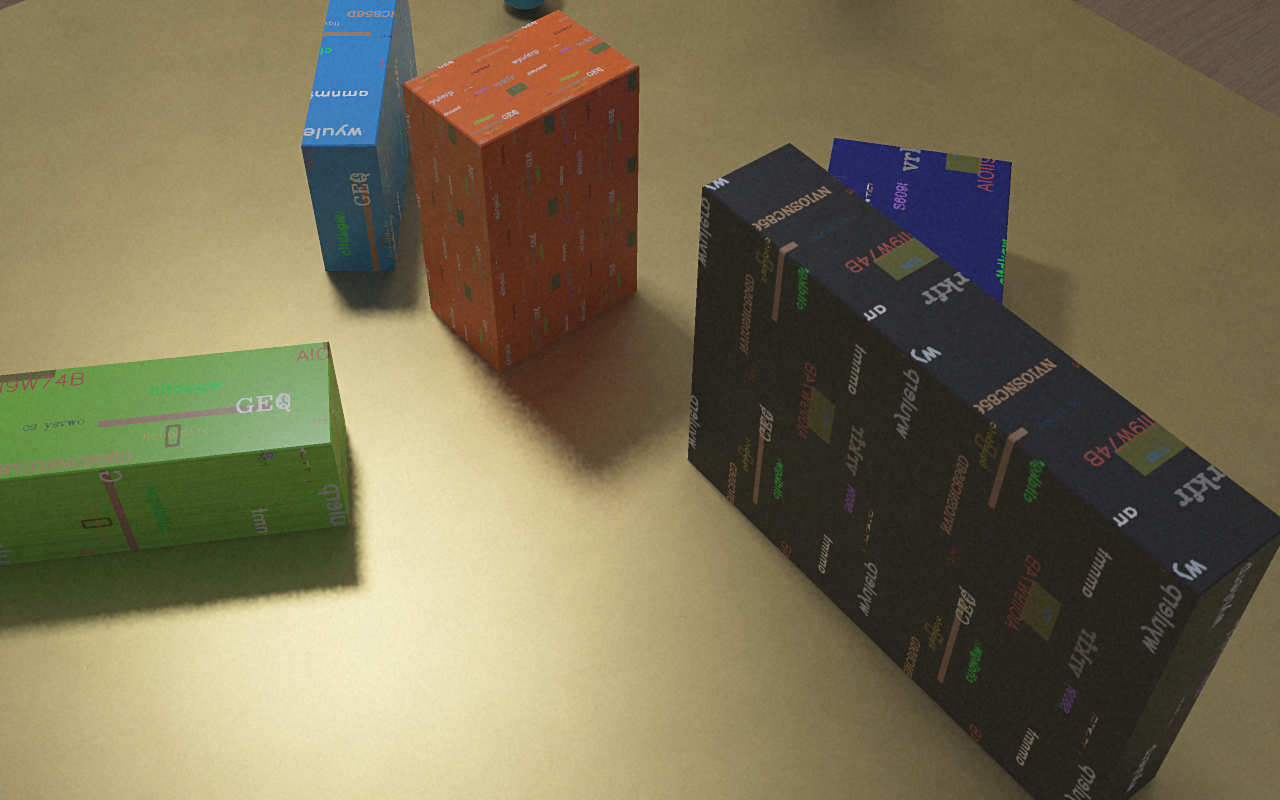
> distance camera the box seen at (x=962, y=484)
602 mm
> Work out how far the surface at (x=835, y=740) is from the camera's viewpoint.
688 mm
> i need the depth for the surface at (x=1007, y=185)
846 mm
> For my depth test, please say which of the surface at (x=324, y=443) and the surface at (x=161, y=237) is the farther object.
the surface at (x=161, y=237)
